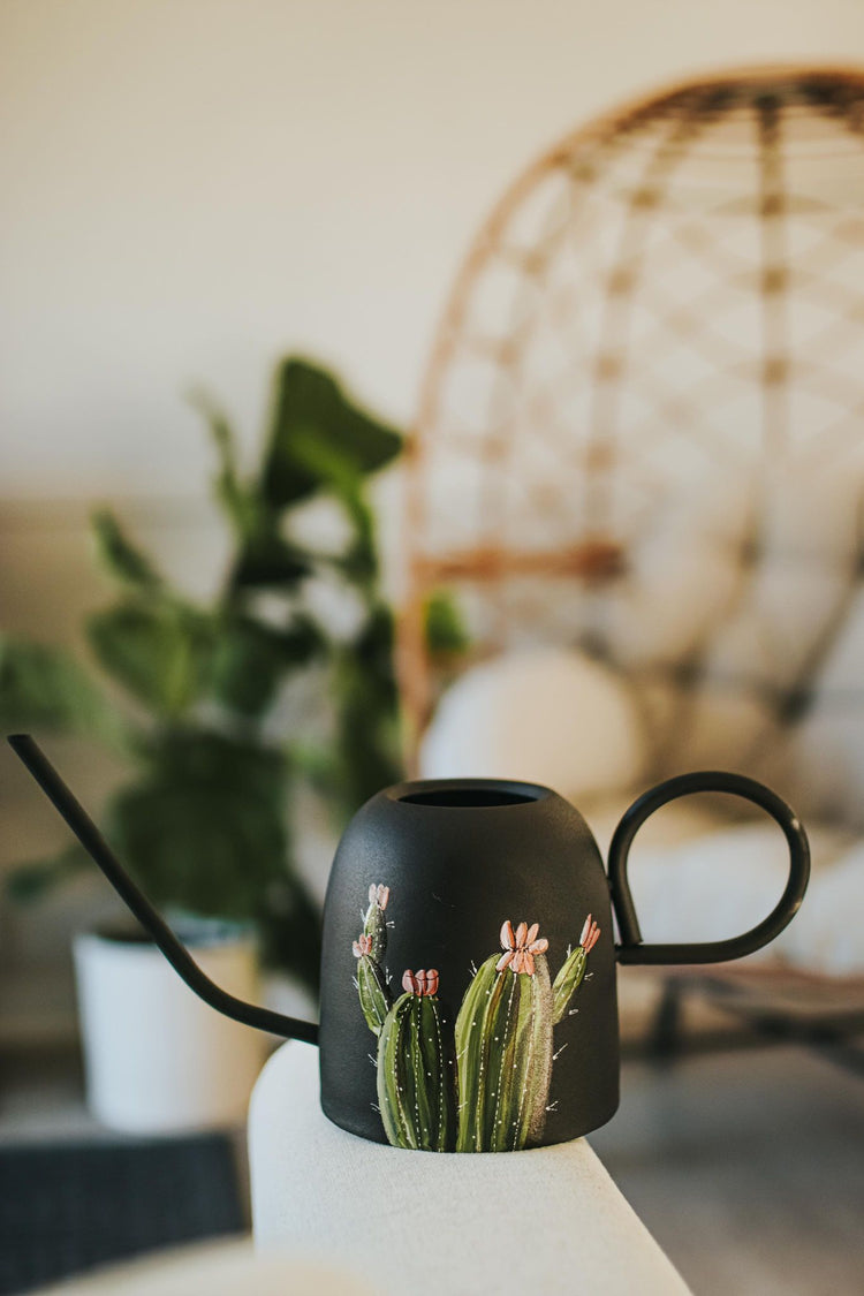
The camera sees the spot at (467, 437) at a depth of 3.05 meters.
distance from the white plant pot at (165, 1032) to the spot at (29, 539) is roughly 0.80 meters
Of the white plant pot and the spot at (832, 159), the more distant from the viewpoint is the spot at (832, 159).
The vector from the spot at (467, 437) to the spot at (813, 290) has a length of 0.56 meters.
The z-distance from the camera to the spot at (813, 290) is 3.04 meters.
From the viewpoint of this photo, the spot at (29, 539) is 2.87 meters away.
